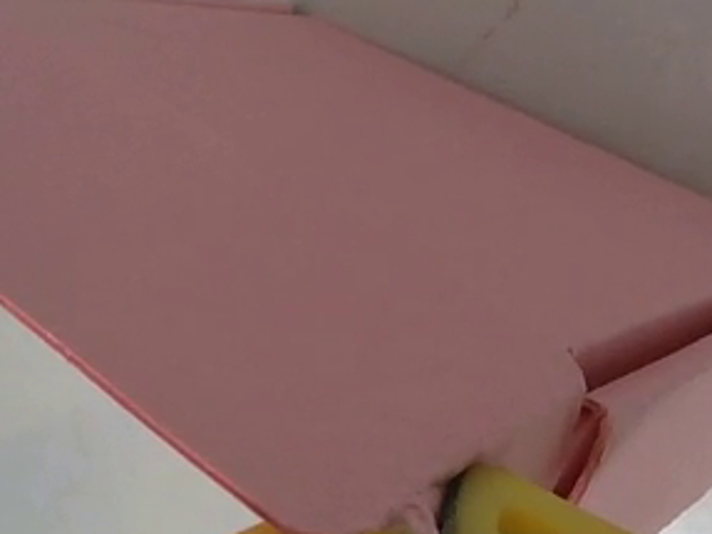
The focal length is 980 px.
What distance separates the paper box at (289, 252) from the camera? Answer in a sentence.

Seen from the camera, the paper box at (289, 252) lies at a depth of 4.8 inches.

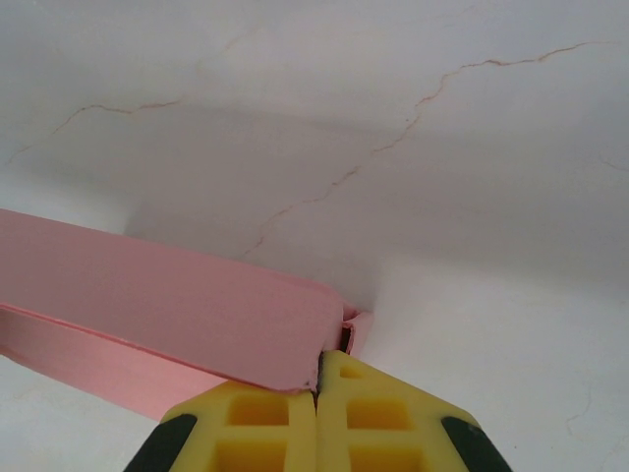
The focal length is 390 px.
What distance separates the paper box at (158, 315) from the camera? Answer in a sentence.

Seen from the camera, the paper box at (158, 315) lies at a depth of 3.6 inches.

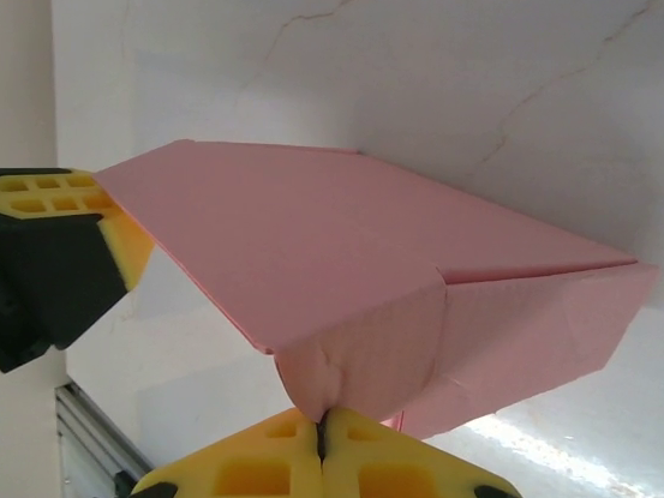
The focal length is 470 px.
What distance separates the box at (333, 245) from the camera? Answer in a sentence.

Seen from the camera, the box at (333, 245) lies at a depth of 4.6 inches.

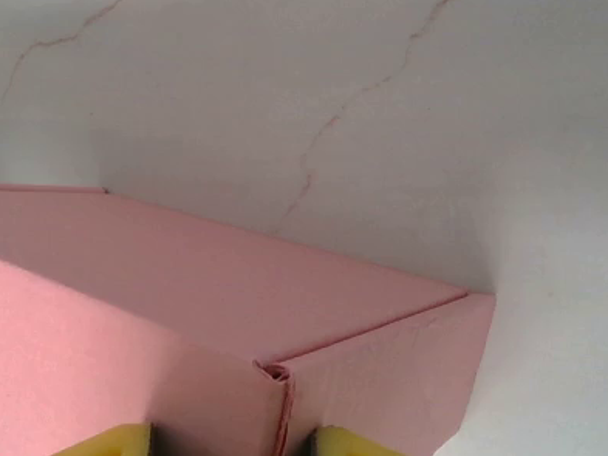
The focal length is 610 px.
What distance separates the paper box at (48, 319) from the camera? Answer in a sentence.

Seen from the camera, the paper box at (48, 319) lies at a depth of 4.1 inches.

